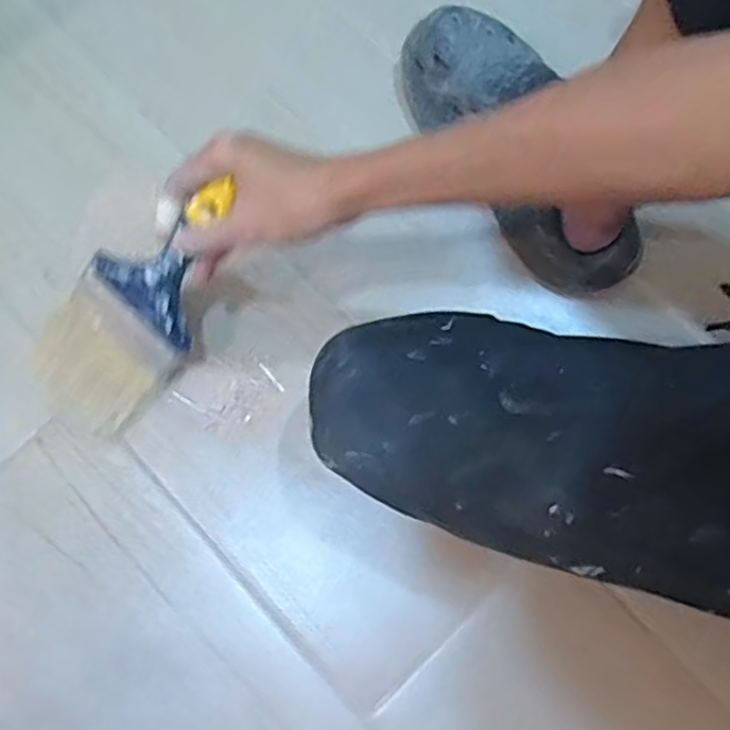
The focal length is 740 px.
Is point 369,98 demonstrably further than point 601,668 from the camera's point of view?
Yes

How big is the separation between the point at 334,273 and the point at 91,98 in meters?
0.283

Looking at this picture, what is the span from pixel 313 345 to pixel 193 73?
292mm

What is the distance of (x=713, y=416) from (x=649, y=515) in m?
0.067

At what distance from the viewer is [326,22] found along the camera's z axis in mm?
710

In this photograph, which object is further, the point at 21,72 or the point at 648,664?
the point at 21,72

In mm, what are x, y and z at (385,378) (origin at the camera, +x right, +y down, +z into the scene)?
(13, 8, 465)

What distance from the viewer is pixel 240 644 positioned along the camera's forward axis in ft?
1.838

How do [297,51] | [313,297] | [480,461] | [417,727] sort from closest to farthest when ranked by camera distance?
[480,461]
[417,727]
[313,297]
[297,51]

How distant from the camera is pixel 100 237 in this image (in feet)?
2.066

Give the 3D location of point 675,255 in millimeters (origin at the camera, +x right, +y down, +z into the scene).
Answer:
(272, -96, 646)

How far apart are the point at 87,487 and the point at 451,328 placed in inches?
12.54

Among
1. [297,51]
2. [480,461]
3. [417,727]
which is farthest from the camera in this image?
[297,51]

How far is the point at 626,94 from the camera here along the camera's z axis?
360 mm

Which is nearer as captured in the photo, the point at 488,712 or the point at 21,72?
the point at 488,712

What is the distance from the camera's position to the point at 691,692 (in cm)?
55.3

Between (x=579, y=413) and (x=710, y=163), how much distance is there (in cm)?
15.4

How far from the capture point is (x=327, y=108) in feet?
2.253

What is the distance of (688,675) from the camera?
1.822ft

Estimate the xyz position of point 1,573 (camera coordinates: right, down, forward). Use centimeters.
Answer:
(-28.0, 16.1, 56.9)

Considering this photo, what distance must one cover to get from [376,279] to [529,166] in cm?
24.7

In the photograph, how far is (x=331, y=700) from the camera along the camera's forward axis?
1.805 ft

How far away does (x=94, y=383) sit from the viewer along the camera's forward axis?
1.908 ft
